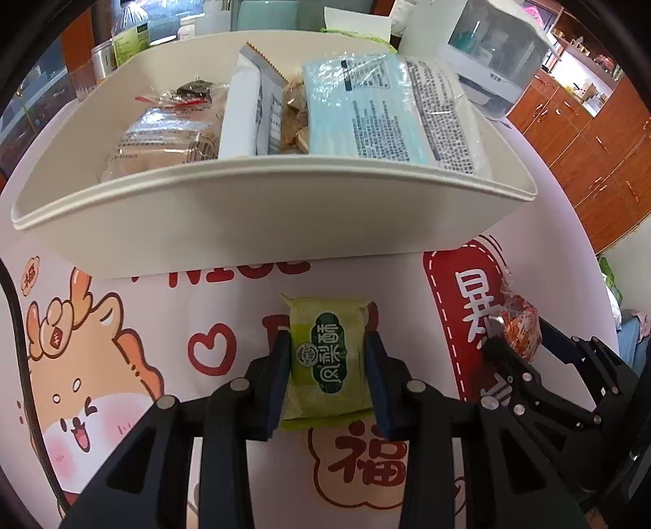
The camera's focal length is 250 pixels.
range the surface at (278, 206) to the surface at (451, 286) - 0.143 m.
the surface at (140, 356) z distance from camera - 0.114 m.
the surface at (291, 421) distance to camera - 0.107 m.
